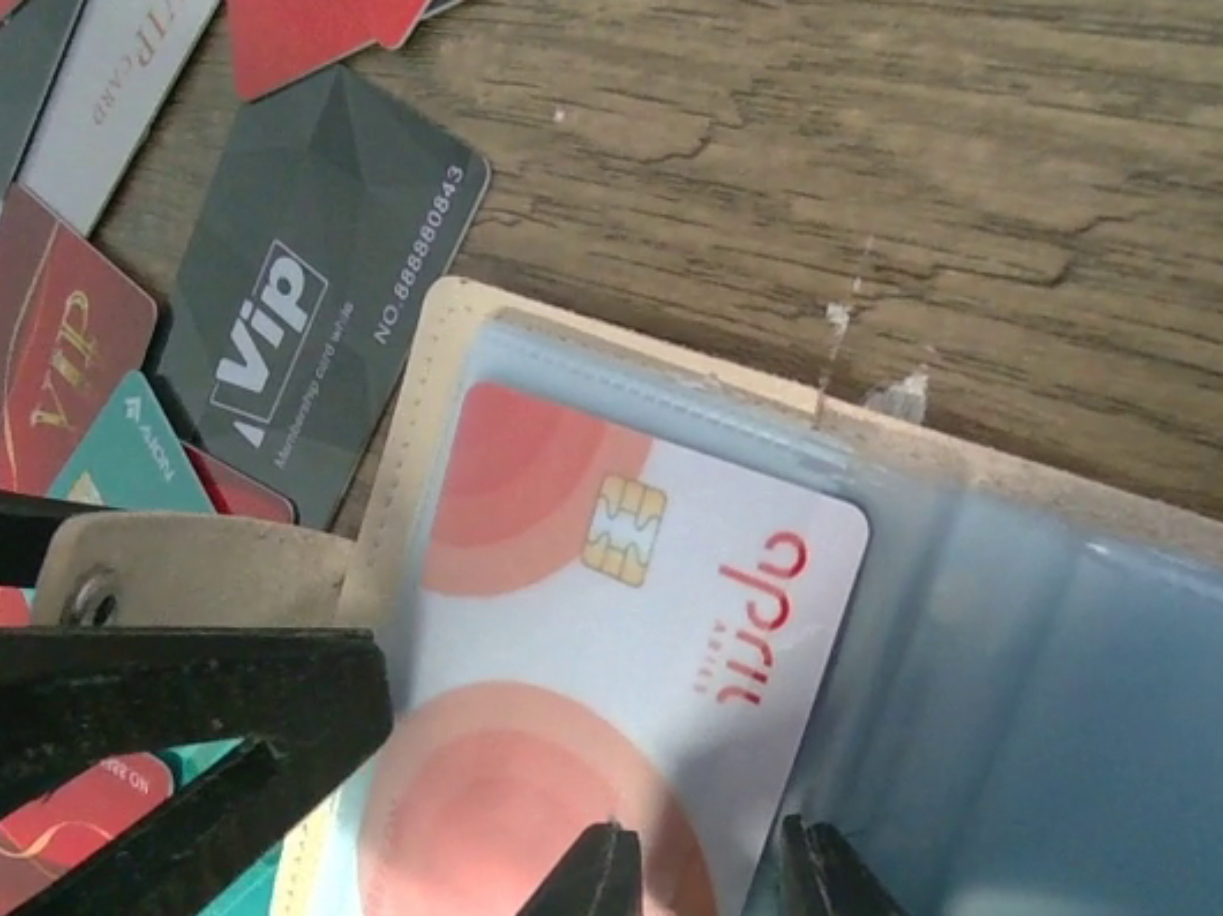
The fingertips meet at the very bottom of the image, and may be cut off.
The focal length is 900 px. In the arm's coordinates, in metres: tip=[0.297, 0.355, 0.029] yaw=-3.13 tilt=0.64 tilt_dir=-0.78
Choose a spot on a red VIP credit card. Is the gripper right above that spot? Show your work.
Red VIP credit card: pixel (65, 324)
Going straight down, the gripper lands at: (718, 872)
Gap right in the image ≈ -0.139 m
Gap up in the image ≈ 0.078 m
Image right, in the arm's axes = (cos(yaw), sin(yaw)) = (cos(-3.13), sin(-3.13)) = (-1.000, -0.012)
Image up, in the arm's axes = (-sin(yaw), cos(yaw)) = (0.012, -1.000)
Move = gap right × image right + gap up × image up = -0.139 × (-1.000, -0.012) + 0.078 × (0.012, -1.000) = (0.140, -0.076) m
Goal = tip + move = (0.297, 0.355) + (0.140, -0.076) = (0.437, 0.279) m
Length of the move = √(0.140² + (-0.076)²) = 0.159 m
Lined up (within 0.02 m)? 0.159 ≥ 0.02, so no
